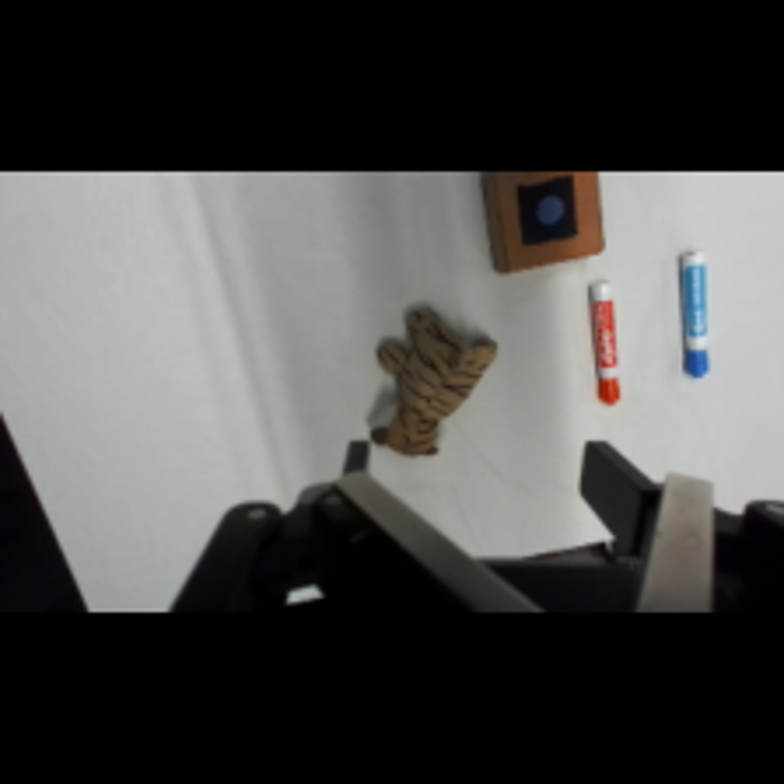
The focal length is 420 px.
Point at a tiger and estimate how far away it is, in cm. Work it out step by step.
Location: (432, 379)
Edge pixels: (380, 441), (453, 326)
Size in pixels = √((453 - 380)² + (441 - 326)²) = 136 px
Physical size ≈ 14.1 cm
Depth = focal length · physical size / size in pixels = 420 · 14.1 / 136 = 43.5 cm
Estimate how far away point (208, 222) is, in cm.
39.5
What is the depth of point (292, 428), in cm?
44.5
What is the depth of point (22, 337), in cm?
41.2
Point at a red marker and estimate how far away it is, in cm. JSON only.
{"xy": [603, 341], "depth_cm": 42.1}
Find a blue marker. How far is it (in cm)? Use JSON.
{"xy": [694, 313], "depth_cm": 41.8}
